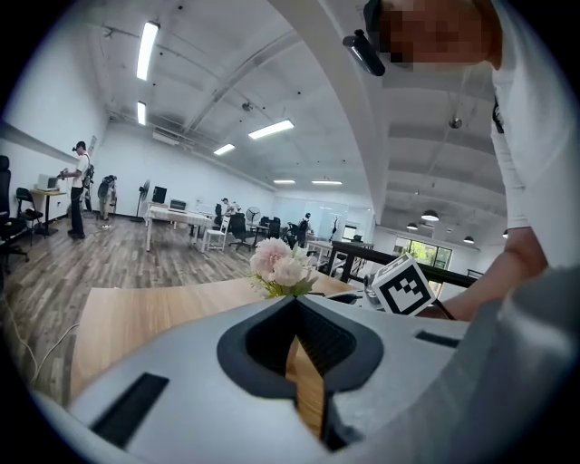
(1) Give me the direct distance from the flowers at [282, 265] to the spot at [183, 228].
Solution: 5.27 m
(2) The spot at [177, 148] is how far from the camera?
Solution: 3.55 m
(3) How far is the spot at [182, 122] from where the picture was taken?
Solution: 2.85 m
(4) Need the farther of the spot at [223, 125] and the flowers at [282, 265] from the camera.
Solution: The spot at [223, 125]
(5) From the camera, how far is the spot at [207, 185]?
Solution: 4.77 m
(6) For this image, determine the depth of the spot at [190, 144].
Solution: 3.67 m
(7) From where this photo was taken, how far away is the spot at [183, 228]?
Solution: 3.98 m
(8) Depth estimate for the spot at [225, 223], please.
Solution: 3.21 m
